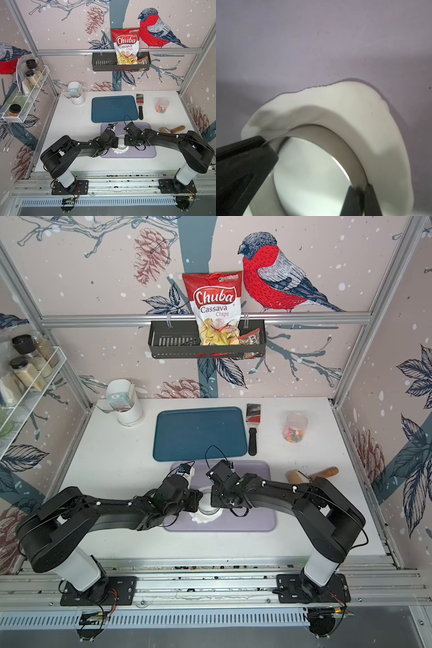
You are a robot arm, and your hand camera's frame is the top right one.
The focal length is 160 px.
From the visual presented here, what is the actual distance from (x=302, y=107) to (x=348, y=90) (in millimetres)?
33

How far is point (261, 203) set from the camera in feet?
0.404

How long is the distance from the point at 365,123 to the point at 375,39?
0.045 meters

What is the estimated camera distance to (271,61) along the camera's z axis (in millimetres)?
119

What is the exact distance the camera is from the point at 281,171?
0.122 m

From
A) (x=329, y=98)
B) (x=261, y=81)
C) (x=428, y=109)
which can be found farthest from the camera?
(x=261, y=81)

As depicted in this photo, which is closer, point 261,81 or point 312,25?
point 312,25

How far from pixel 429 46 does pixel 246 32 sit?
124mm

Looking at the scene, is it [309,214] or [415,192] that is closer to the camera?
[415,192]

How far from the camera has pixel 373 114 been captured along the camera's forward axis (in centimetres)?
8.4

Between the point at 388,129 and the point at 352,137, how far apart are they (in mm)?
22

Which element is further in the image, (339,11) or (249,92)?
(249,92)

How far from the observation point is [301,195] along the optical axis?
116 mm

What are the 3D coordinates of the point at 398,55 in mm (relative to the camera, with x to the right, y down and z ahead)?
(40, -27, 78)

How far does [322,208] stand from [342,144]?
4.7 cm

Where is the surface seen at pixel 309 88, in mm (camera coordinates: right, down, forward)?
(-8, -12, 103)

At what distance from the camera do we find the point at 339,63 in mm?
95

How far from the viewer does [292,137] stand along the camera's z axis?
112 millimetres

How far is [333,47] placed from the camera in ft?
0.313

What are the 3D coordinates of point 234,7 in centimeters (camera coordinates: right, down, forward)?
(-6.2, -6.8, 12.9)

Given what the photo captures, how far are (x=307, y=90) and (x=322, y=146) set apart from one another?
34 mm

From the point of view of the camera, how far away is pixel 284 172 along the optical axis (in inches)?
4.75

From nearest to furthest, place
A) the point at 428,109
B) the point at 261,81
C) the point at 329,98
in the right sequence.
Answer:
the point at 428,109 < the point at 329,98 < the point at 261,81
